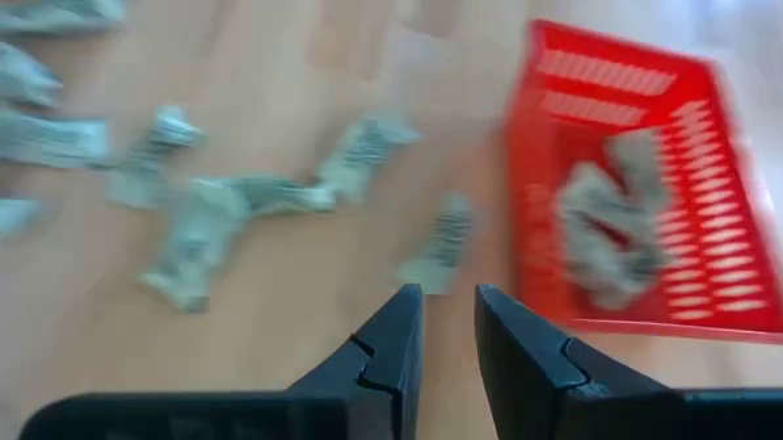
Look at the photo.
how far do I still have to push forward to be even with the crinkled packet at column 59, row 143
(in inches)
3.4 inches
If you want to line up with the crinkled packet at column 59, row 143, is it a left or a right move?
left
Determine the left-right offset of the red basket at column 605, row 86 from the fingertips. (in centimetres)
right by 9.4 centimetres
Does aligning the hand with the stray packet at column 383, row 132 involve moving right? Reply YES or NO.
NO
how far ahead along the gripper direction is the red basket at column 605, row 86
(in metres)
0.156 metres
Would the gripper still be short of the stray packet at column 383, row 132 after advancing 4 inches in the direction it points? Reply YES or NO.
YES
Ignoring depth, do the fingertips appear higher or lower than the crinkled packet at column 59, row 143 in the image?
lower
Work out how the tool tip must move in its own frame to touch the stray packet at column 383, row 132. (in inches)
left by 1.1 inches, up by 1.1 inches, forward by 5.1 inches
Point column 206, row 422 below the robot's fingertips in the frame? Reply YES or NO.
YES
